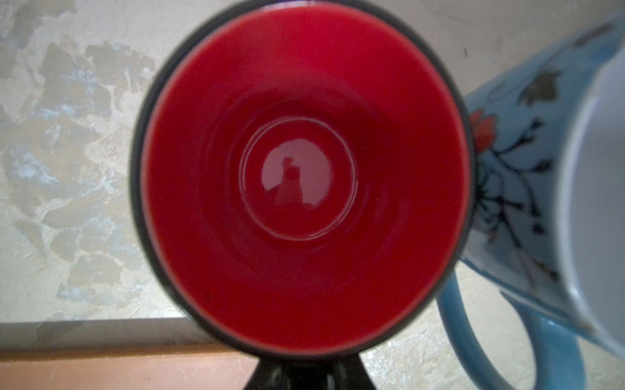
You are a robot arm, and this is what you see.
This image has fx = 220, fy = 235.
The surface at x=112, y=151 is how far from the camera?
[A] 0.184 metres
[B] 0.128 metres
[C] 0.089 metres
B
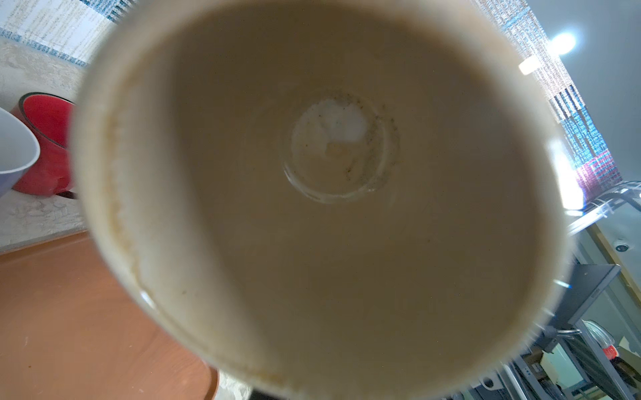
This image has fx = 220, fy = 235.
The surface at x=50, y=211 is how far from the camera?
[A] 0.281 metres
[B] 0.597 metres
A
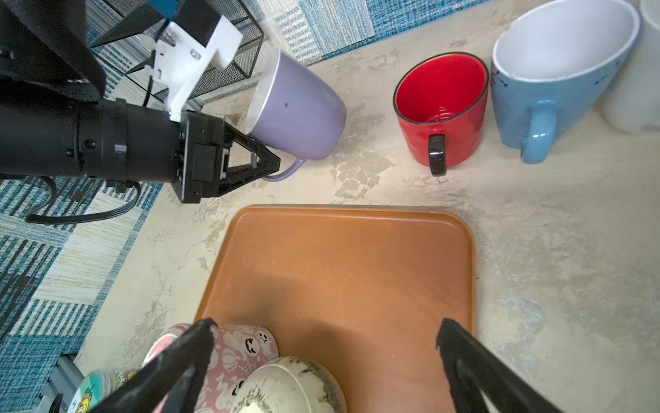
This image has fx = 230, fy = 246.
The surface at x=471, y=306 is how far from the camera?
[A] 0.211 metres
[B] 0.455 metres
A
